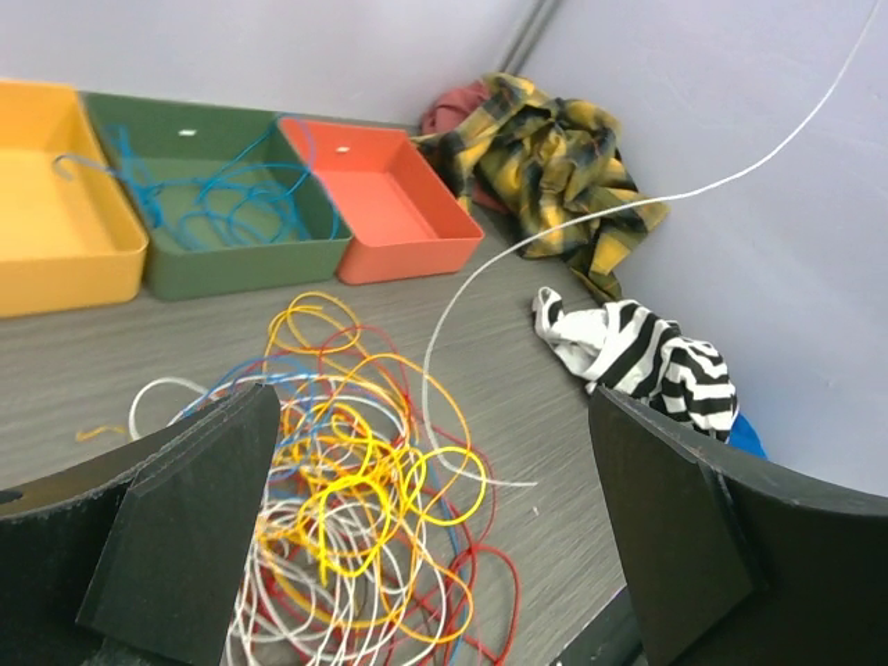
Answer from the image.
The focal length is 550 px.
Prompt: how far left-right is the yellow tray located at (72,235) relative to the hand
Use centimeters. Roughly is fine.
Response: 30 centimeters to the left or so.

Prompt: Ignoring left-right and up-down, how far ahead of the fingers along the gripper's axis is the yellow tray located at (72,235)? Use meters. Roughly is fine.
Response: Approximately 0.27 meters.

